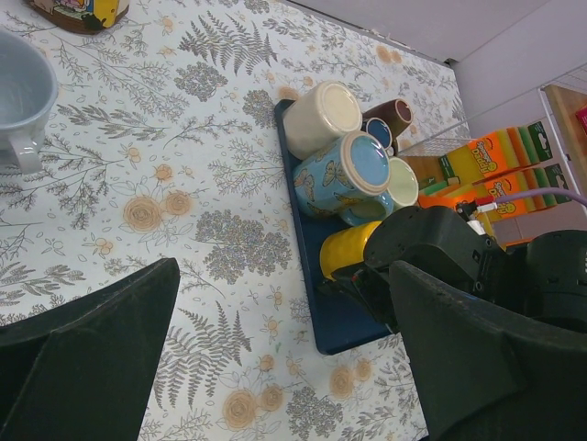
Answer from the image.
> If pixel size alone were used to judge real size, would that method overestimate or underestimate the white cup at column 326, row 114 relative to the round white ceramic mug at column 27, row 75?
underestimate
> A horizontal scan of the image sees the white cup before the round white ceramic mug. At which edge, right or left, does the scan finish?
left
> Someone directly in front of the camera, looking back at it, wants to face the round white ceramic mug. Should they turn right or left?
right
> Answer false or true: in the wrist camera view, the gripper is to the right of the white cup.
false
